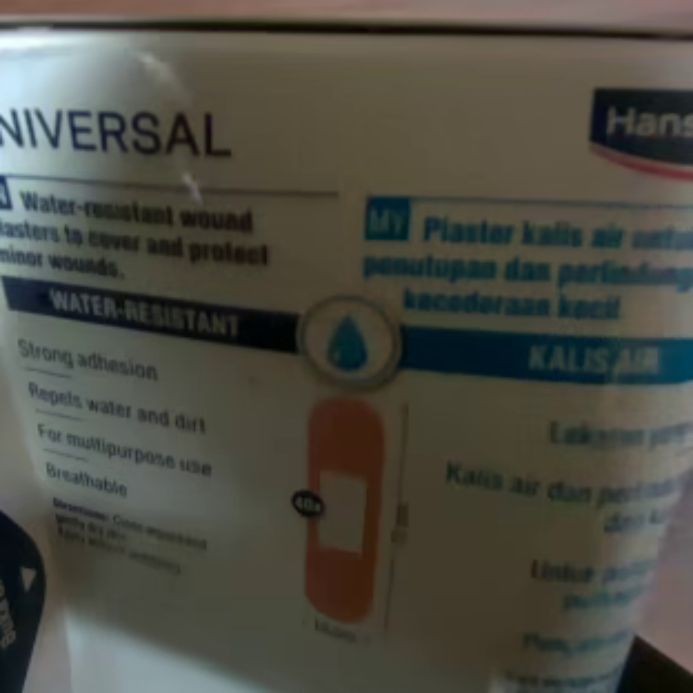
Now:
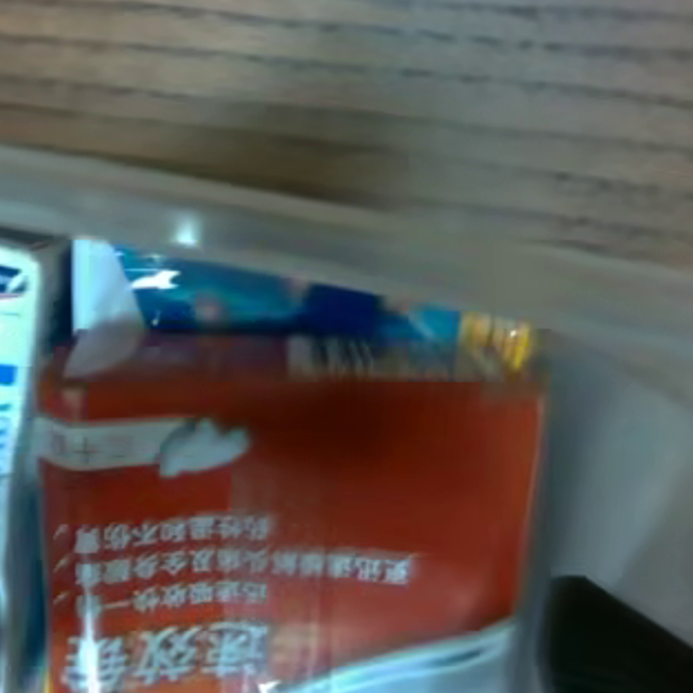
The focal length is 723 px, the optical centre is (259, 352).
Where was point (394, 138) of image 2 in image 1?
hidden
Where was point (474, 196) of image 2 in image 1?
hidden
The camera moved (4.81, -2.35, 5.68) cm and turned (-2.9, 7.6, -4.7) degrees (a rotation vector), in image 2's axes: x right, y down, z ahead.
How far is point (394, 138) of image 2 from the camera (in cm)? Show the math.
Same point in image 1: hidden, so can't triangulate
Estimated depth ~ 15.1 cm
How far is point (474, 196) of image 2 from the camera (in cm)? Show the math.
Same point in image 1: hidden, so can't triangulate
Estimated depth ~ 15.3 cm
